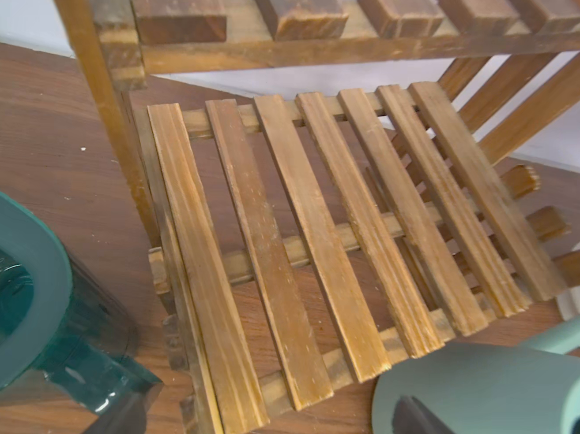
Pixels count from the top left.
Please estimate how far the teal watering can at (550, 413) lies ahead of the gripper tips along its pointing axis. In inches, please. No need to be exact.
about 2 inches
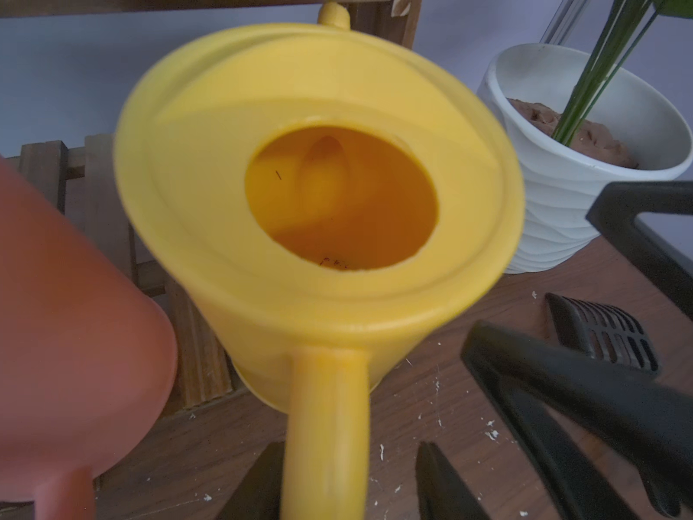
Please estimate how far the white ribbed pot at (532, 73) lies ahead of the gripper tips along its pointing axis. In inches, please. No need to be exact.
about 13 inches
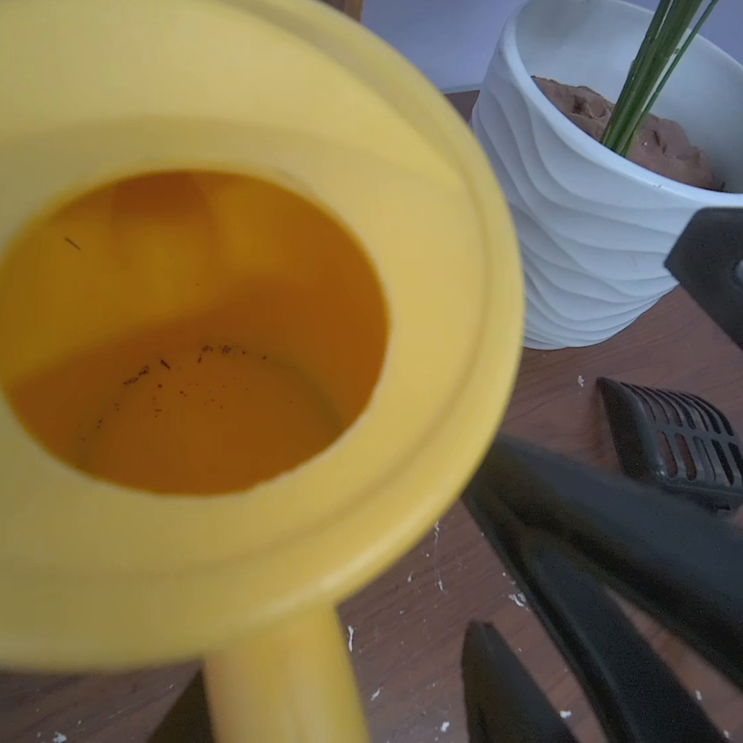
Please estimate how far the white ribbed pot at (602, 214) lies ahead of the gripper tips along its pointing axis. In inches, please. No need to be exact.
about 8 inches
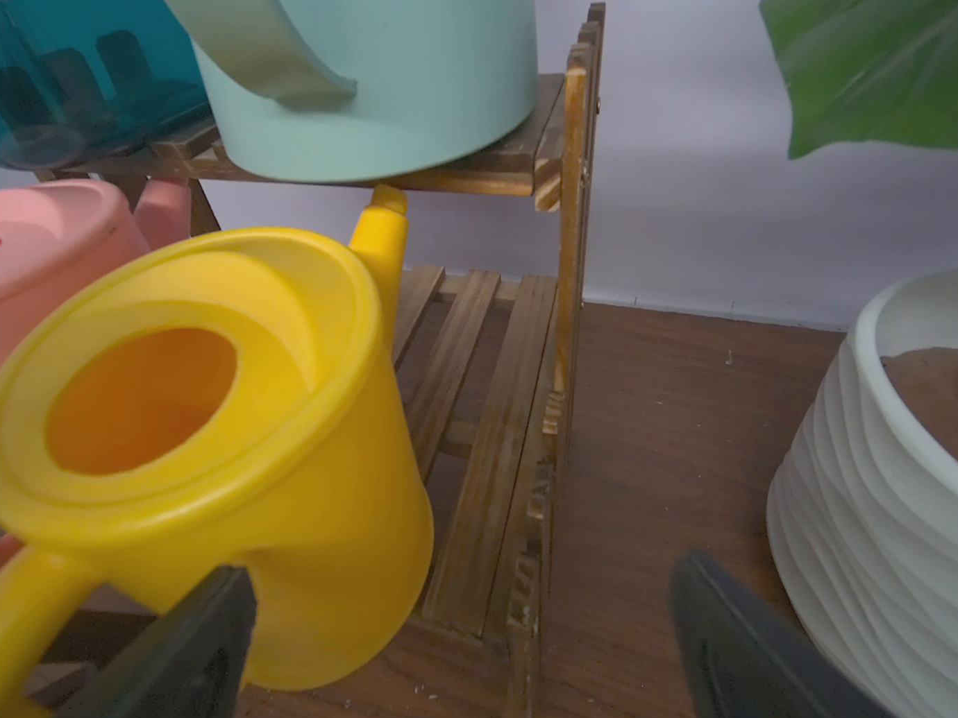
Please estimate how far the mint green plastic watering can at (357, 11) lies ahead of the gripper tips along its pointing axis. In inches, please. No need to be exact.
about 3 inches
